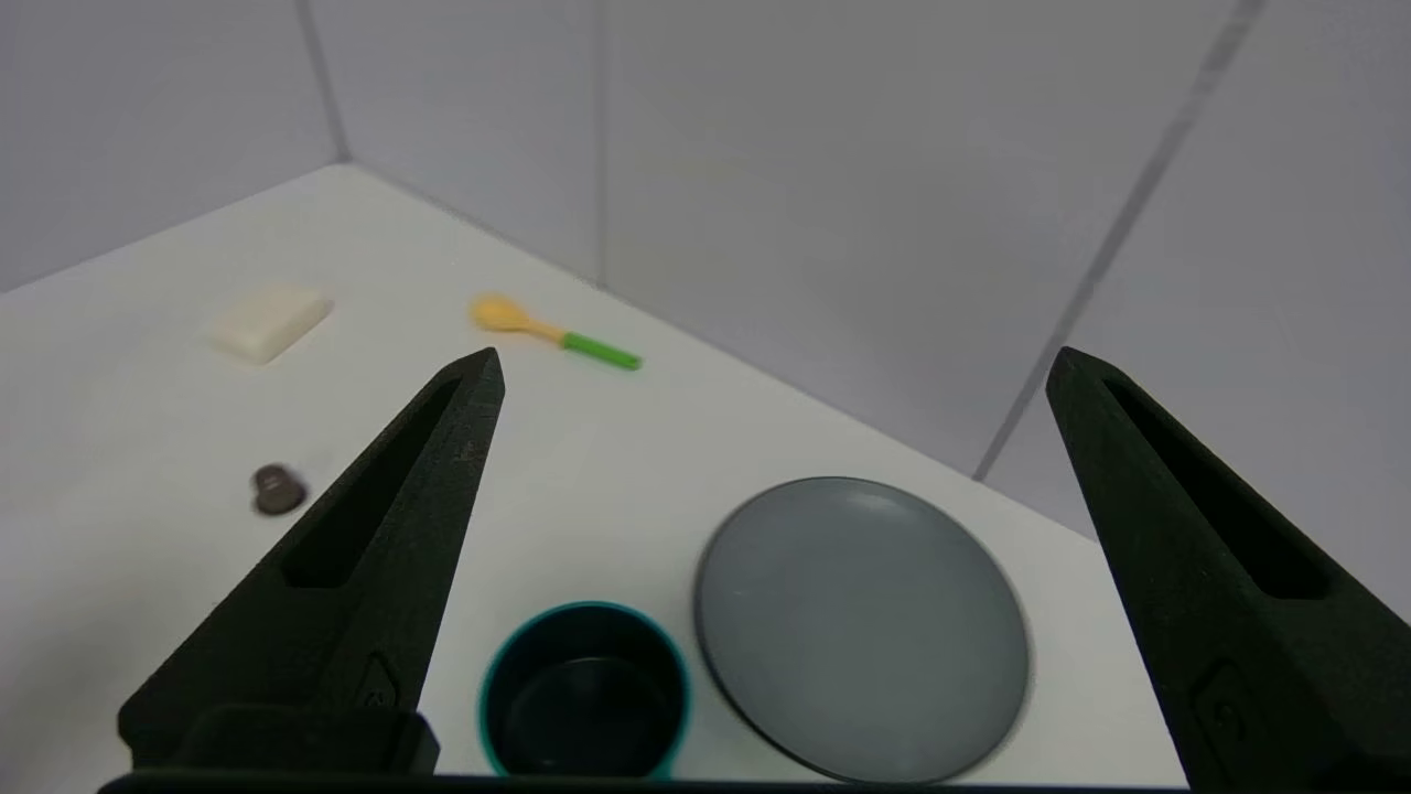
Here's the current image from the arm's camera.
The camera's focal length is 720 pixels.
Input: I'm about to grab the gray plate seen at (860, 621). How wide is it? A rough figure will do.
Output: 23 cm
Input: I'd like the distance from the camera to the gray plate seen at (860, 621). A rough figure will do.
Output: 50 cm
